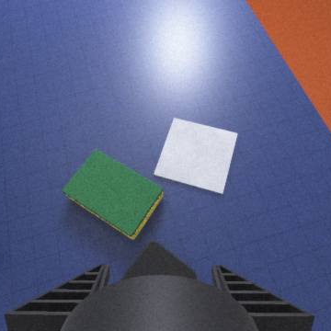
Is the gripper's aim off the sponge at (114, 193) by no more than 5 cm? no
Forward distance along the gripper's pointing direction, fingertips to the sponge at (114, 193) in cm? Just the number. 17.6
